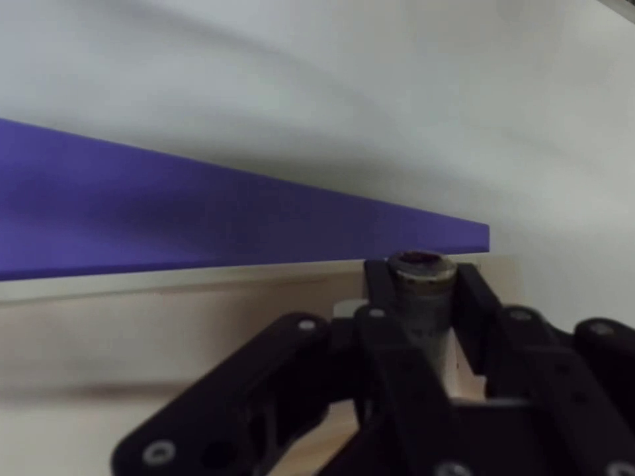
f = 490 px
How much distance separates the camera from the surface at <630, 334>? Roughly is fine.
0.11 m

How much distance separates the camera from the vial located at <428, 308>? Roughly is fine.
0.15 m

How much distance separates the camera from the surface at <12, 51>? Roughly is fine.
0.19 m

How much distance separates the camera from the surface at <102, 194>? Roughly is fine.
0.20 m

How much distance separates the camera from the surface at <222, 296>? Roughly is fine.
0.21 m

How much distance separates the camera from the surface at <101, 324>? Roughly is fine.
0.19 m

